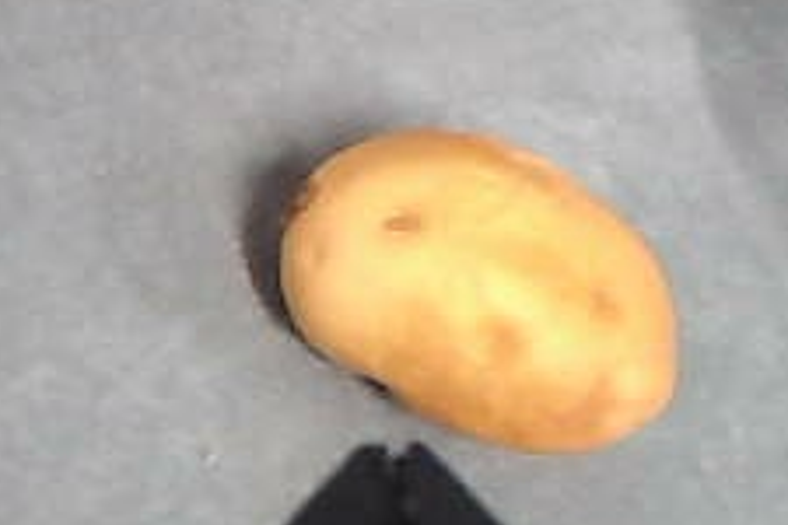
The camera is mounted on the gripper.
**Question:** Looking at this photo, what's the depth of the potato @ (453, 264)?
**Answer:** Maybe 342 millimeters.

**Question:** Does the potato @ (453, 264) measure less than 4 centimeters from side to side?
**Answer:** No

